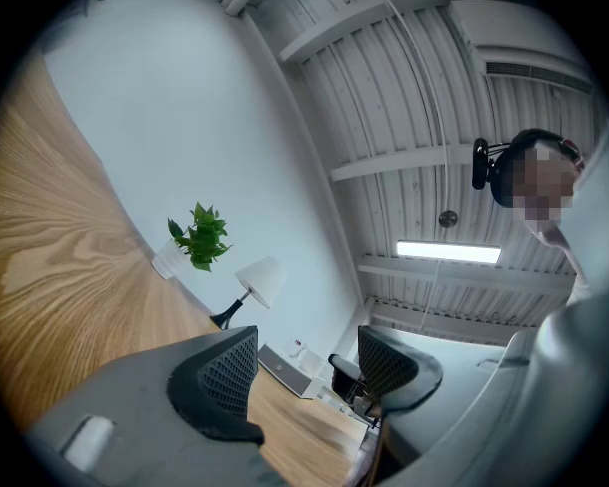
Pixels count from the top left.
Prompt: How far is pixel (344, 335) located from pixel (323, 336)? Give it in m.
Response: 0.75

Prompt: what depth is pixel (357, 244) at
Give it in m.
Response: 2.56

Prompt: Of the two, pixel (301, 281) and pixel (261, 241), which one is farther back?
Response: pixel (301, 281)

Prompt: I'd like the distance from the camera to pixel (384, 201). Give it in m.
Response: 2.04

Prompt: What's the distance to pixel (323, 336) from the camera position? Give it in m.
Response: 2.25

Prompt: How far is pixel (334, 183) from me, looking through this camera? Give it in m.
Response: 1.99

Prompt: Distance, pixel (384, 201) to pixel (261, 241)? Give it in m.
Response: 1.81

